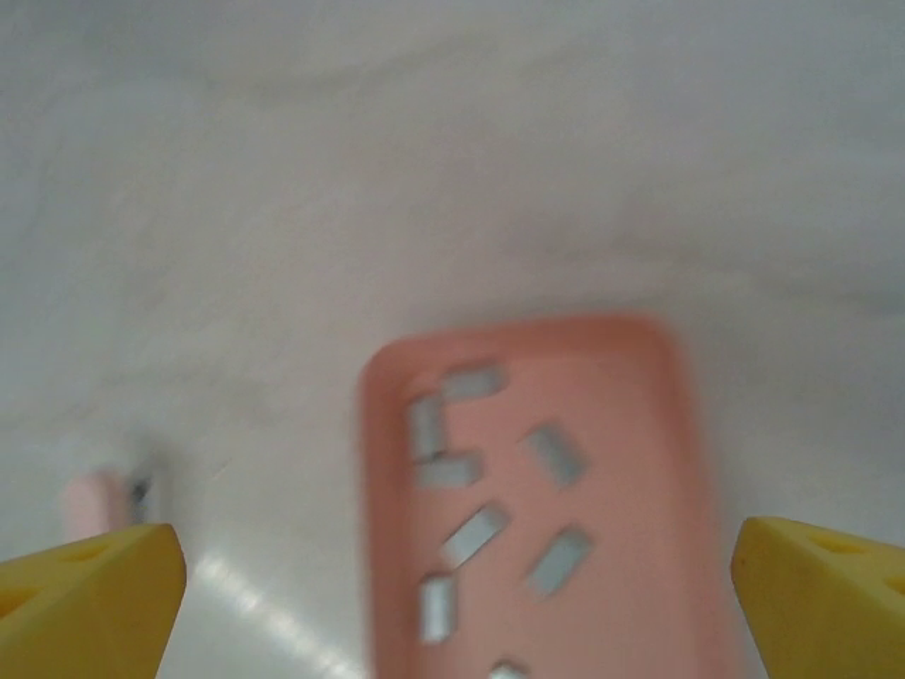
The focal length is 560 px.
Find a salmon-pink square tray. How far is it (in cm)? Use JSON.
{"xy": [639, 611], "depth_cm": 23.1}
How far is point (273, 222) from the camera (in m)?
0.311
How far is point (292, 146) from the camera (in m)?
0.319
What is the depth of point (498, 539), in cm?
24.9
